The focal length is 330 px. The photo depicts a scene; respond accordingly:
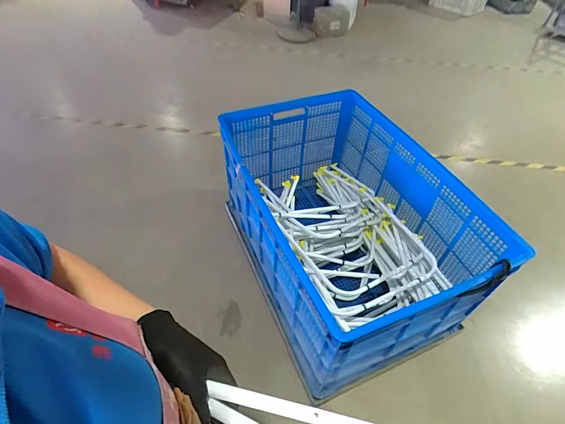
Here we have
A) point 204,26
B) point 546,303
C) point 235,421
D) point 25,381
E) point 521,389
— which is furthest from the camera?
point 204,26

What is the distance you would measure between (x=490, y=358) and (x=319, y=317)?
1031 millimetres

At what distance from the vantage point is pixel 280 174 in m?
1.790

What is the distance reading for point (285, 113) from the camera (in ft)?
4.849

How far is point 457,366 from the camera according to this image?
1.461m

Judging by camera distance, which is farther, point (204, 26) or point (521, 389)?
point (204, 26)

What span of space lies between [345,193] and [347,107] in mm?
415

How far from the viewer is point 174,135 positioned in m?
2.307

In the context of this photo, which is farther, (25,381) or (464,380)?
(464,380)

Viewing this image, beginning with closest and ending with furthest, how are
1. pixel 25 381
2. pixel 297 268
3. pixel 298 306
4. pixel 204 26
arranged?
pixel 25 381, pixel 297 268, pixel 298 306, pixel 204 26

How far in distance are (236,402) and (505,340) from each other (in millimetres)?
1631

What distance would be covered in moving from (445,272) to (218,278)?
3.428 ft

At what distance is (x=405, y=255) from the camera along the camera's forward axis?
1.339 m

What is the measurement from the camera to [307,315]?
1030 millimetres

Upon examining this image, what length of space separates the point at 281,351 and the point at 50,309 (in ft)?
4.504

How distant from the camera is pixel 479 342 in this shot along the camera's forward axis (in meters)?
1.471

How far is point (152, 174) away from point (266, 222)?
1.388m

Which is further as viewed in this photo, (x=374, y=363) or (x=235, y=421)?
(x=374, y=363)

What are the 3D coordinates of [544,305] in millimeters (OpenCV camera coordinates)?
(1334, 476, 1699)

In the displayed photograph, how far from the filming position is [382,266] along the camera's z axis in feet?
4.602

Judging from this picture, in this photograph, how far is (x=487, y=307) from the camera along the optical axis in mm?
1672

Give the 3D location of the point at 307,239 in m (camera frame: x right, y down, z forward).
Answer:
(0.109, 0.120, 1.455)

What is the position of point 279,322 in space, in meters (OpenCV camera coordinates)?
(-0.011, 0.447, 1.351)
